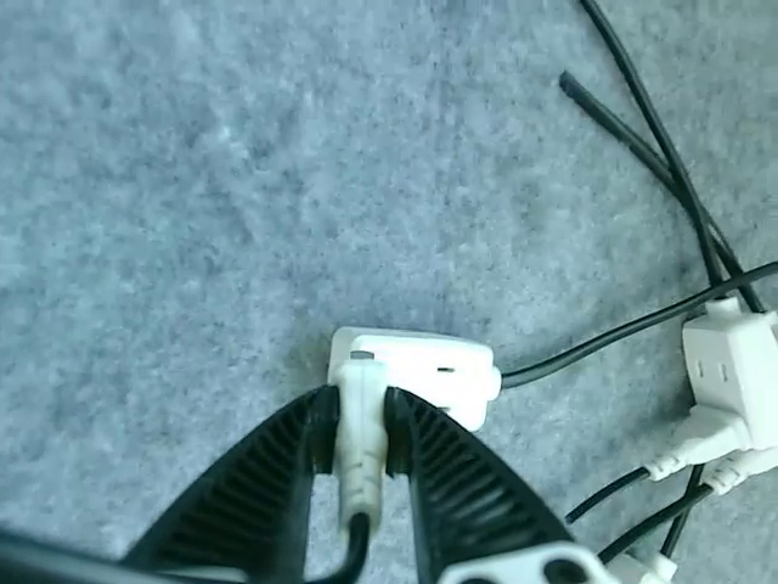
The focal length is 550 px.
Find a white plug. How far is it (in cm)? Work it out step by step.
Pixel: (452, 371)
Edge pixels: (334, 339), (497, 394)
Apparent size = sqrt((497 - 334)**2 + (394 - 339)**2) = 172 px
True size ~ 5.6 cm
Distance = focal length * true size / apparent size = 550 * 5.6 / 172 = 17.9 cm
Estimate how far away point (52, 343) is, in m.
0.145
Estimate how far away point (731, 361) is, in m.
0.208
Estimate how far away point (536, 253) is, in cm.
19.6
